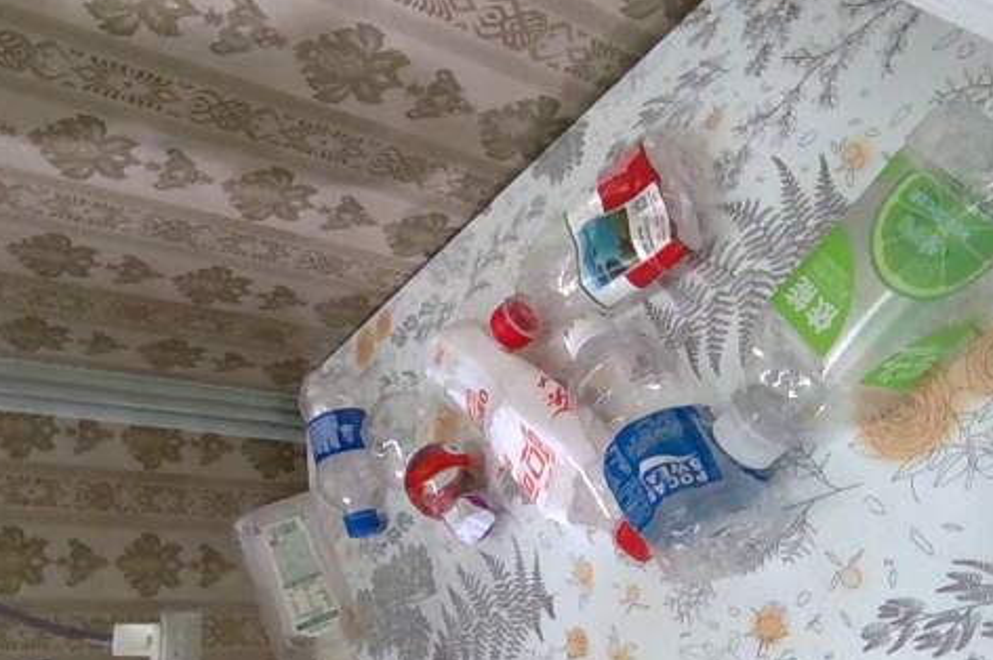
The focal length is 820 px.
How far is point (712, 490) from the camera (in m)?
0.374
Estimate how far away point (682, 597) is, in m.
0.444
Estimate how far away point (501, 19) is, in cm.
48.8
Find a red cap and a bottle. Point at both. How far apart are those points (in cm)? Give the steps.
Red cap: at (512, 322), depth ≈ 53.9 cm
Bottle: at (343, 473), depth ≈ 73.3 cm
Difference in the image plane ≈ 16.4 cm
Depth difference = 73.3 - 53.9 = 19.4 cm
Distance = √(difference in the image plane² + depth difference²) = √(16.4² + 19.4²) = 25.4 cm
